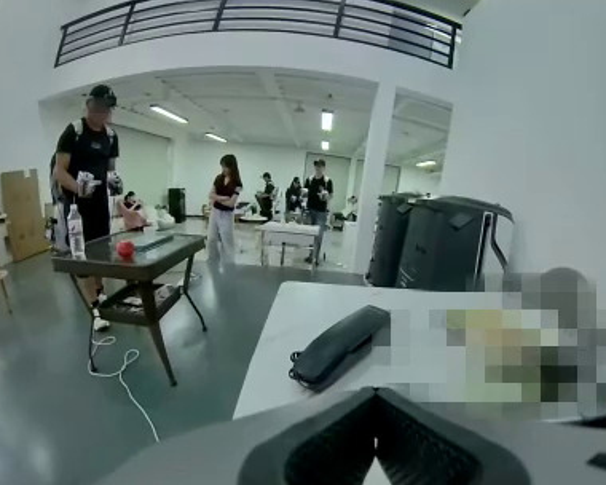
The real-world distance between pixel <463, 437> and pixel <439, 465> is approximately 1.3 centimetres.
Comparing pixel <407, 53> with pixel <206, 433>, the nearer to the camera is pixel <206, 433>.
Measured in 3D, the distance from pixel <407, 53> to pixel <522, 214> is 253.1 centimetres.
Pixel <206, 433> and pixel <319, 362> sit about 23.1 centimetres from each other.
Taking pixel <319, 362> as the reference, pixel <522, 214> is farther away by 97.6 centimetres.
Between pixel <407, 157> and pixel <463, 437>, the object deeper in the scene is pixel <407, 157>.
